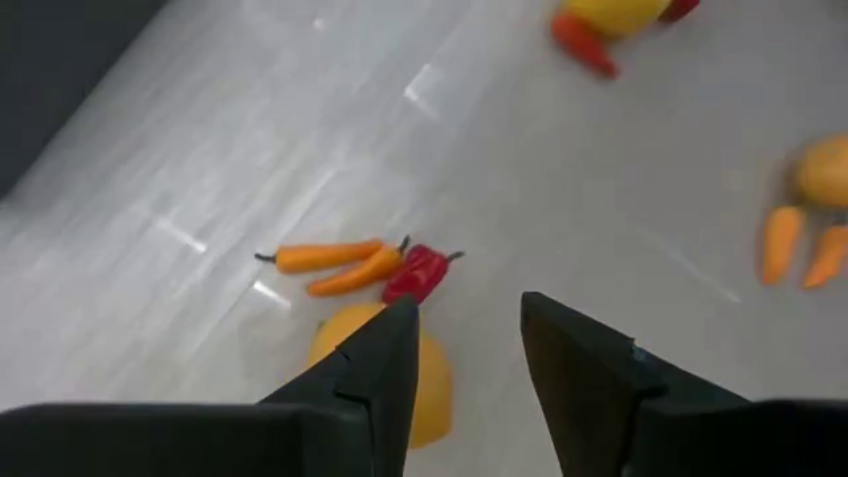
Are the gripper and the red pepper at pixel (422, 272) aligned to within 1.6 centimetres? No.
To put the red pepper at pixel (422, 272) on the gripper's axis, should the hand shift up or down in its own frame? Down.
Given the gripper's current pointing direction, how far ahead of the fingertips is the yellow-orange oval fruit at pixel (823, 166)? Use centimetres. About 19.1 centimetres.
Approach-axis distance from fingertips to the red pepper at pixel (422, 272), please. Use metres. About 0.105 metres.
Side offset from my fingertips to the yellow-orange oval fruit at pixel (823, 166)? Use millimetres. Right: 256 millimetres.
